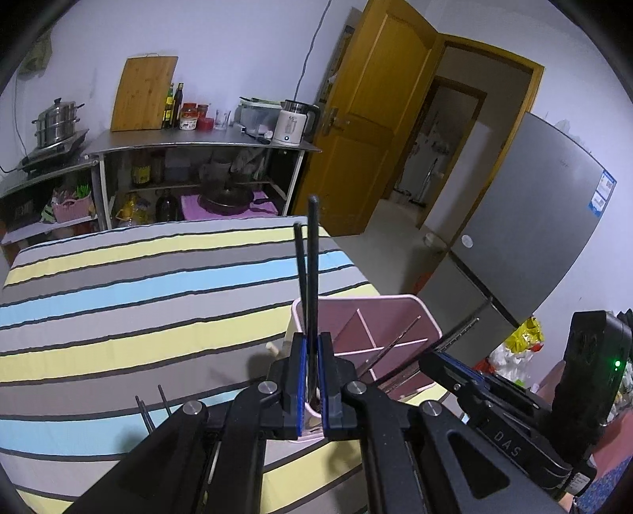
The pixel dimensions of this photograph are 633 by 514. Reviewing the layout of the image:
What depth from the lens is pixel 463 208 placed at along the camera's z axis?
7.608 ft

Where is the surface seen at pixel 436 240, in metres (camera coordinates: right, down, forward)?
(1.436, -0.422, 2.553)

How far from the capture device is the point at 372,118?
1.294m

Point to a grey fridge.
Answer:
(534,222)

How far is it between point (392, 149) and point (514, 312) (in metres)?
1.412

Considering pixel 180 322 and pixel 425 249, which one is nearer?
pixel 180 322

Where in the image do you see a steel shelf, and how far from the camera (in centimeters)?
(197, 138), 88.1 centimeters

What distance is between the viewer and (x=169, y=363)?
24.4 cm

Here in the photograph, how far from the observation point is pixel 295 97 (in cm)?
128.2

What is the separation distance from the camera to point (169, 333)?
27.2cm

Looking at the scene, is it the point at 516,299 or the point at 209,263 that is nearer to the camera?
the point at 209,263

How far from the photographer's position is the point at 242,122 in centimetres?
116.4

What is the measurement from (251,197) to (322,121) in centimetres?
59.9

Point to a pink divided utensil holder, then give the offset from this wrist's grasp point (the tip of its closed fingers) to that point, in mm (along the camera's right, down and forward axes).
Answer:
[395,316], offset (92, 11, 129)

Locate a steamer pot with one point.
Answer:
(57, 123)

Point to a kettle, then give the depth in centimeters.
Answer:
[292,123], 100.5 centimeters

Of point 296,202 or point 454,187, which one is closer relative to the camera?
point 296,202

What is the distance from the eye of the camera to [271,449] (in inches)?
8.32

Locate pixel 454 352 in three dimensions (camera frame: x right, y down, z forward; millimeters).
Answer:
(699, 375, 1016)

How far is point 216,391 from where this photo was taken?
0.792ft

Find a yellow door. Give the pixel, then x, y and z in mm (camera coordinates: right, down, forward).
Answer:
(372, 119), at (377, -1015, 1298)

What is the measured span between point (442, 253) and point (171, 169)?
8.423ft

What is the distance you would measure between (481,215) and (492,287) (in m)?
0.308
